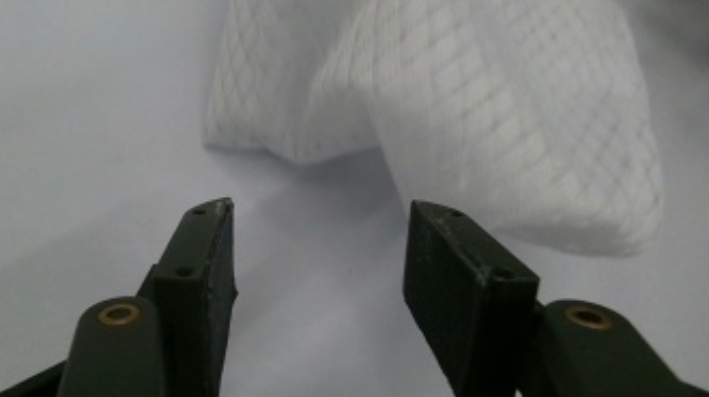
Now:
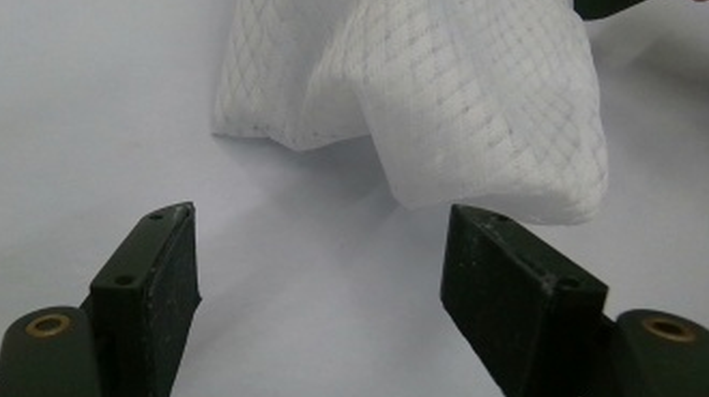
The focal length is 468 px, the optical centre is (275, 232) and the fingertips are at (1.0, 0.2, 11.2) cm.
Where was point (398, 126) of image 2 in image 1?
[415, 144]
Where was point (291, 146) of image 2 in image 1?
[290, 159]
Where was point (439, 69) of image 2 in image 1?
[464, 77]
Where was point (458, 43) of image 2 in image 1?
[485, 44]
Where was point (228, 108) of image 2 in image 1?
[221, 116]
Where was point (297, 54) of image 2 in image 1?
[298, 56]
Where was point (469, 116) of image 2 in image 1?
[500, 132]
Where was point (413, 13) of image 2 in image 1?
[433, 10]
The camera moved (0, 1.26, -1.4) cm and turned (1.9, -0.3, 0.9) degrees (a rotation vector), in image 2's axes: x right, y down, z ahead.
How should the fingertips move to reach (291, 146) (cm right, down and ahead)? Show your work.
In image 1: (290, 159)
Lens distortion: small
Corrected for the turn = (290, 159) rotated by (-1.9, 0.3, -0.9) degrees = (291, 175)
Disparity in y = 175 - 146 = 29 px
Pixels from centre = 175 - 232 = -57 px
Depth = (focal length · move down - pixels from centre · move ahead) / disparity = (468 · 1.26 - (-57) · (-1.4)) / 29 = (589.68 - 79.8) / 29 = 509.88 / 29 = 17.6 cm
Right of the camera = (x - centre x) · depth / focal length = (291 - 275) · 17.6 / 468 = 0.6 cm
Down from the camera = (y - centre y) · depth / focal length = (146 - 232) · 17.6 / 468 = -3.2 cm
From the fingertips = (right, down, depth) - fingertips = (0.6, -3.2, 17.6) - (1.0, 0.2, 11.2) = (-0.4, -3.4, 6.4) cm
If I closed now, would that point be between the fingertips? no
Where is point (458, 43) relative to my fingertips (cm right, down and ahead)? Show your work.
In image 1: (485, 44)
Lens distortion: small
Corrected for the turn = (485, 44) rotated by (-1.9, 0.3, -0.9) degrees = (482, 58)
Disparity in x = 482 - 458 = 24 px
Pixels from centre = 482 - 275 = 207 px
Depth = (focal length · move right - pixels from centre · move ahead) / disparity = (468 · 0 - 207 · (-1.4)) / 24 = (0 - (-289.8)) / 24 = 289.8 / 24 = 12.1 cm
Right of the camera = (x - centre x) · depth / focal length = (458 - 275) · 12.1 / 468 = 4.7 cm
Down from the camera = (y - centre y) · depth / focal length = (43 - 232) · 12.1 / 468 = -4.9 cm
From the fingertips = (right, down, depth) - fingertips = (4.7, -4.9, 12.1) - (1.0, 0.2, 11.2) = (3.7, -5.1, 0.9) cm
If I closed now, would that point be between the fingertips? no
